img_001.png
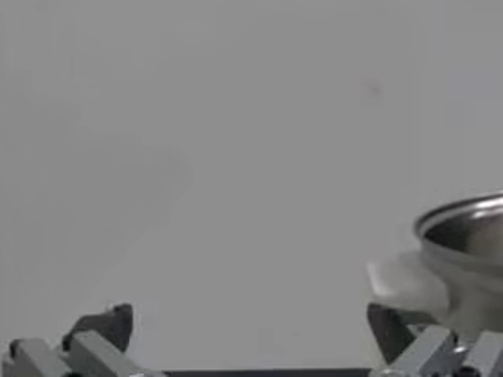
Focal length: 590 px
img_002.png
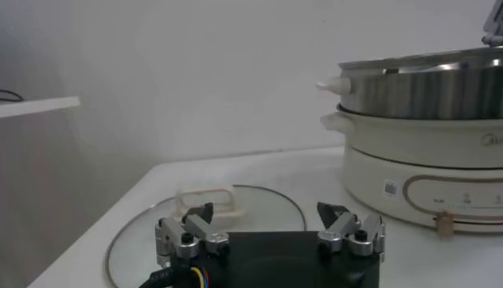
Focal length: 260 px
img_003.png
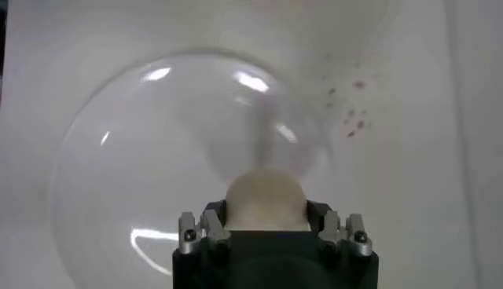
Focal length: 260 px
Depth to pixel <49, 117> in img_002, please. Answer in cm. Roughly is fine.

72

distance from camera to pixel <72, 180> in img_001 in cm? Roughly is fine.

66

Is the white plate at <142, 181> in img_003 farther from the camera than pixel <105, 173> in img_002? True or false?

false

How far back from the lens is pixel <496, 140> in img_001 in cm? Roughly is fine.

67

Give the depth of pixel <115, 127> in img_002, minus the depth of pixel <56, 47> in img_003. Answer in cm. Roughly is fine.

41

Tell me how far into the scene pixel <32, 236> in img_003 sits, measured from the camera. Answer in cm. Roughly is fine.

29

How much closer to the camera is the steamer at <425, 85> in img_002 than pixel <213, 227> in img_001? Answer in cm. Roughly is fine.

38

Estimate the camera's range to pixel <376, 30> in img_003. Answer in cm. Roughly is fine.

37

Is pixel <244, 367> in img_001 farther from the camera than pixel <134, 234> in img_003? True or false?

true

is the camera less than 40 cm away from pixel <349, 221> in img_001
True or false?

false

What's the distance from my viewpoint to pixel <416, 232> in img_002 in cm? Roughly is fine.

34

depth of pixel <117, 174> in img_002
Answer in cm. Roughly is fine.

76

